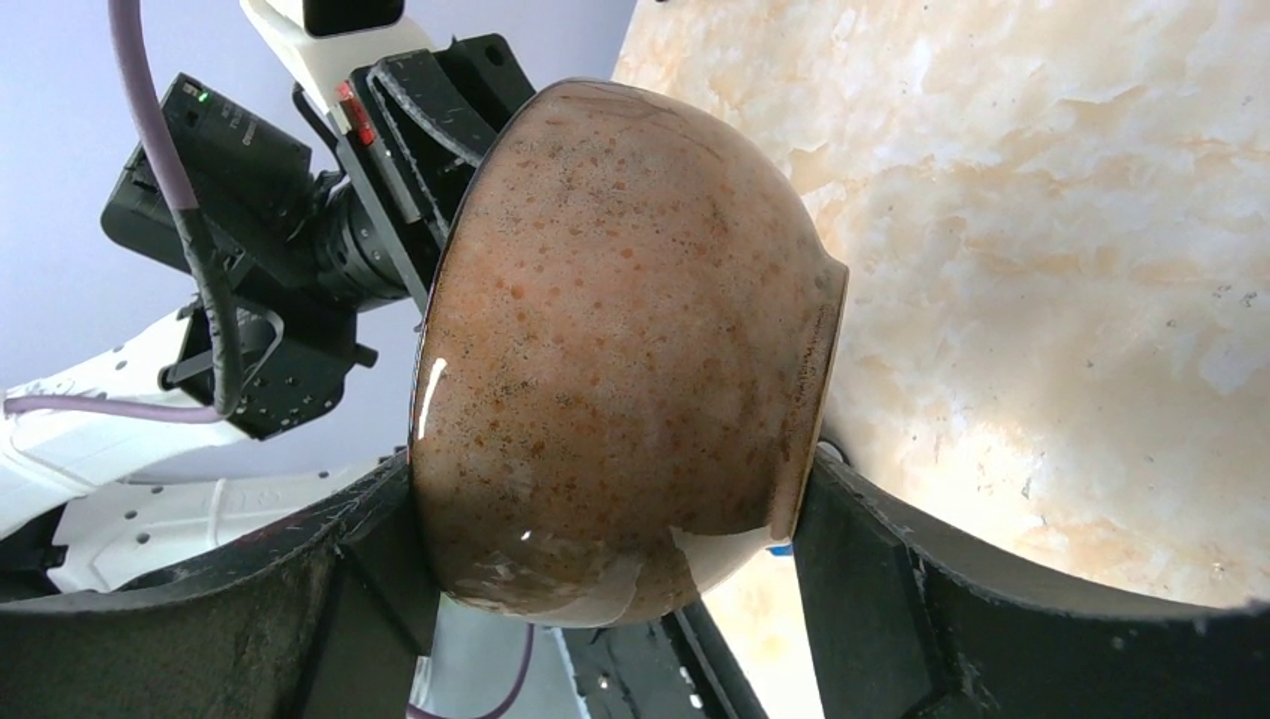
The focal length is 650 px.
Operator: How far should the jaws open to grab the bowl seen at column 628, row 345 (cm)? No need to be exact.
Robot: 7 centimeters
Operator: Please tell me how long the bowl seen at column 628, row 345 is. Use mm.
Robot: 103 millimeters
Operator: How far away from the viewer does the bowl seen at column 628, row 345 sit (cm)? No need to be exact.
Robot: 10 centimeters
